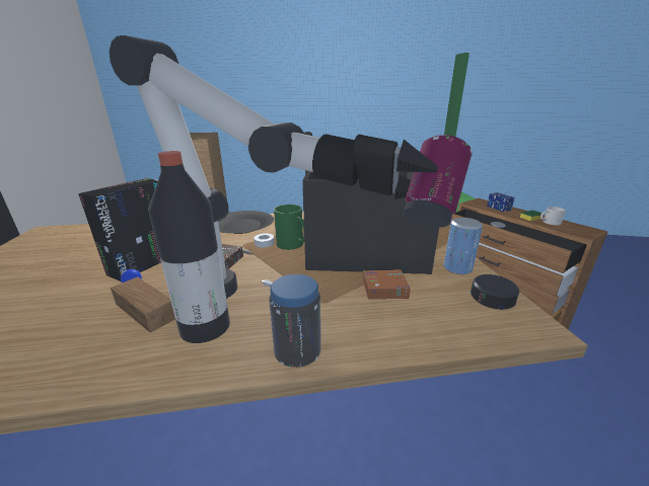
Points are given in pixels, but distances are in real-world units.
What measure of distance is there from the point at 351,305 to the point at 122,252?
0.525m

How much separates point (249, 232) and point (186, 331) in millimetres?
482

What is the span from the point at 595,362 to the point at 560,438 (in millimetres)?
607

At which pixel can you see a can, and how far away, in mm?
(495, 292), 615 mm

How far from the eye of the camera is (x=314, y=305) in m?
0.455

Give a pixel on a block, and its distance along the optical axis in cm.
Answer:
[144, 304], 57.3 cm

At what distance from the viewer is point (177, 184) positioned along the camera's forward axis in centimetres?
44.7

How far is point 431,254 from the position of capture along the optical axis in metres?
0.723

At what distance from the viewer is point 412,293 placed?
2.213ft

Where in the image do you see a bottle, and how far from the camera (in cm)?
(189, 252), 47.1 cm

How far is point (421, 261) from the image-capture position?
28.85 inches

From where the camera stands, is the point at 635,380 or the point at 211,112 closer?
the point at 211,112

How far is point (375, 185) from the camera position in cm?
49.4

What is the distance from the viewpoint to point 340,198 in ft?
2.242

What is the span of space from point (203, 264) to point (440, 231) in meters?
0.739

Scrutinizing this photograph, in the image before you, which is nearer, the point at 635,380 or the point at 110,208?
the point at 110,208

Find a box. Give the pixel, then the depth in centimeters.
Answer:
(123,226), 70.0 centimeters

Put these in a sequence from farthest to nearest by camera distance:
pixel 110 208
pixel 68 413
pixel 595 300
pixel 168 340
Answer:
pixel 595 300, pixel 110 208, pixel 168 340, pixel 68 413

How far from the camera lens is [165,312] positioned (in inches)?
22.74

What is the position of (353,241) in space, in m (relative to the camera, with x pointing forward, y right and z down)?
(0.724, 0.066, -0.003)

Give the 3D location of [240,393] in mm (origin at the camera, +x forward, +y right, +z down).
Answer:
(459, -122, 219)
